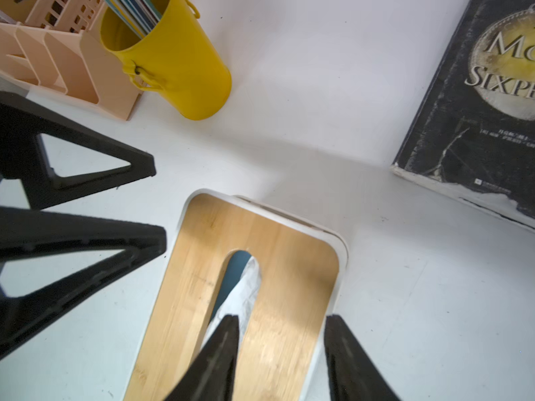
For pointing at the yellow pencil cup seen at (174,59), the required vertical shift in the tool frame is up.
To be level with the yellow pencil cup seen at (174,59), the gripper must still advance 20.6 centimetres.
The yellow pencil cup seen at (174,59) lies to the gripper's left.
